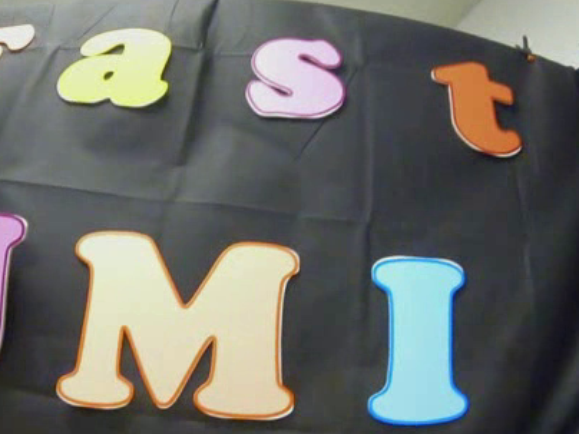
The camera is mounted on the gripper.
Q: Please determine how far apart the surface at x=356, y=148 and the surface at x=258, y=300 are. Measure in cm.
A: 36.2 centimeters
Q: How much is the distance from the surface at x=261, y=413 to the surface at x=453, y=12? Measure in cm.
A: 239.6 centimeters
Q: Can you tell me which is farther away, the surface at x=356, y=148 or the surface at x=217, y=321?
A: the surface at x=356, y=148
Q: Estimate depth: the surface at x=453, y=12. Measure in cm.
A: 212.3 centimeters
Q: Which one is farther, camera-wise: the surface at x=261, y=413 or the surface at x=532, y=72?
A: the surface at x=532, y=72
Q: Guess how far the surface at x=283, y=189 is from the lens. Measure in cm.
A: 77.5 centimeters
